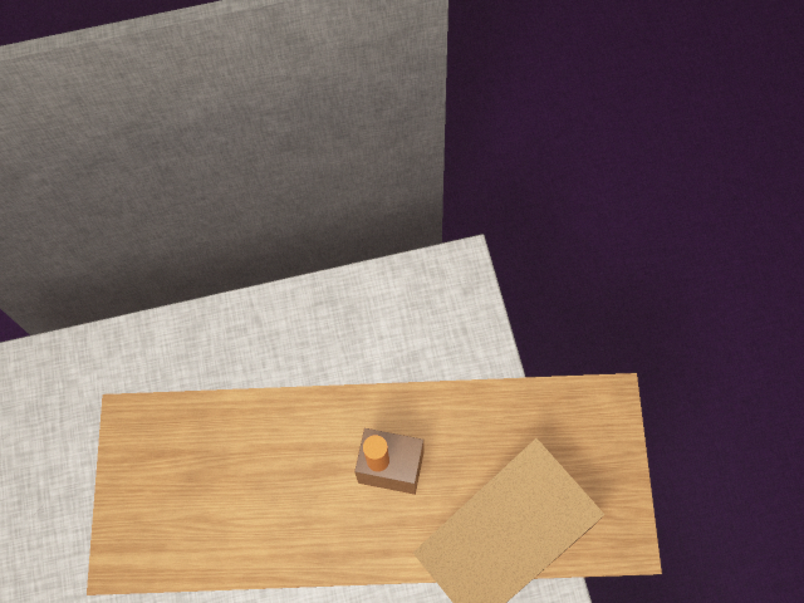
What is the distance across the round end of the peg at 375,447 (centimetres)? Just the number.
2.6
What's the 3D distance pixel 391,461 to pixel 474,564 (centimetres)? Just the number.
14.9
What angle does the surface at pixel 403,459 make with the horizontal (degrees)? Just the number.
0
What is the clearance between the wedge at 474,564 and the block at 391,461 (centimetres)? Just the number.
4.9
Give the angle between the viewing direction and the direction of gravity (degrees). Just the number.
21
